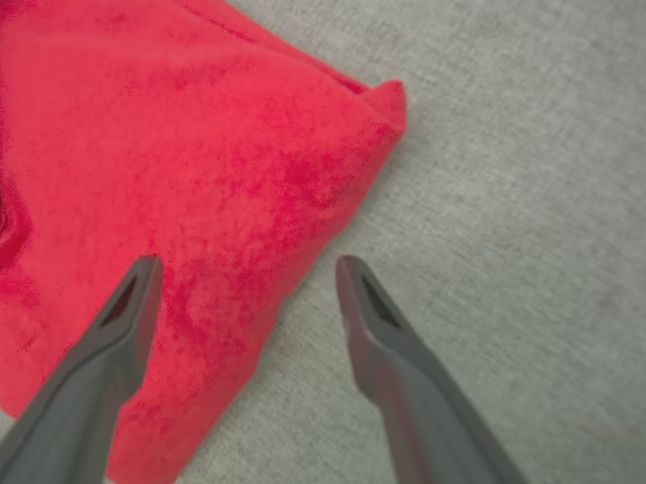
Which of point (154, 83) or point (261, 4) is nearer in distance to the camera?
point (154, 83)

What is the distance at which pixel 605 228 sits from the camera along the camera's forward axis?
0.493 ft

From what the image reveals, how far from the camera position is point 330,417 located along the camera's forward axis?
0.15 meters

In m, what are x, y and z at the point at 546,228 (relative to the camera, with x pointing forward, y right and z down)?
(0.151, 0.069, -0.004)

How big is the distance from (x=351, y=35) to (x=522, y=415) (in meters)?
0.14

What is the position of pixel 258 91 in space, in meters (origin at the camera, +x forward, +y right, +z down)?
(0.136, -0.020, -0.047)

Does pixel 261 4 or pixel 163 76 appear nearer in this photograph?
pixel 163 76

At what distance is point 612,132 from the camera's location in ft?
0.50

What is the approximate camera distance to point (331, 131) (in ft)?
0.43

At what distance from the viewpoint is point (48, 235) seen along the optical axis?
14.3cm

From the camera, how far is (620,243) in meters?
0.15

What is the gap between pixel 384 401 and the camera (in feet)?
0.27

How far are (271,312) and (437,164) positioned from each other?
7.4 centimetres

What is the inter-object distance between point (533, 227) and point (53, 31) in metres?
0.18

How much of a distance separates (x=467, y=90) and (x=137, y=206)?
118 millimetres

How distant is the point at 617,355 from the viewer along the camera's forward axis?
14.7 centimetres

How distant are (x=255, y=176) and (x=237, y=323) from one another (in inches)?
1.89

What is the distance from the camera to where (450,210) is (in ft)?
0.50

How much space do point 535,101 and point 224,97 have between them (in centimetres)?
10.2

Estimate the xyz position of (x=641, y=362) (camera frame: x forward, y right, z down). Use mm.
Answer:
(146, 94, 36)

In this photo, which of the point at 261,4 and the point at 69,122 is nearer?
the point at 69,122
